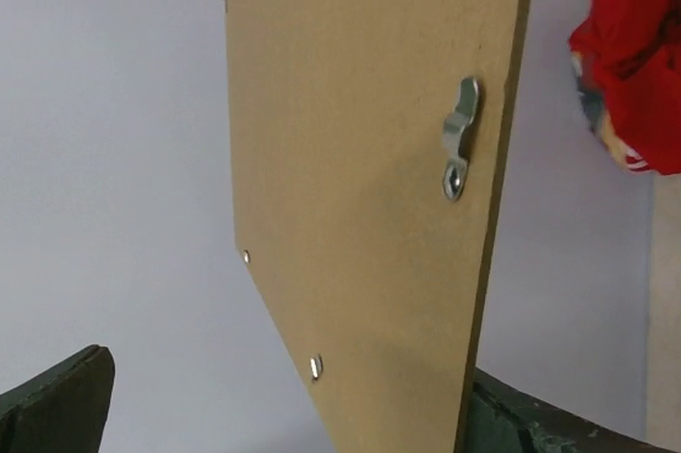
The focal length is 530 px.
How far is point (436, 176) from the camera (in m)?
0.100
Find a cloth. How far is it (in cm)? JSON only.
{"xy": [673, 55], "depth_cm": 48.4}
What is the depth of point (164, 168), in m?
0.688
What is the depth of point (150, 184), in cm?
69.3
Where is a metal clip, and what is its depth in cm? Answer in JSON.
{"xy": [459, 121], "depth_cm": 9.0}
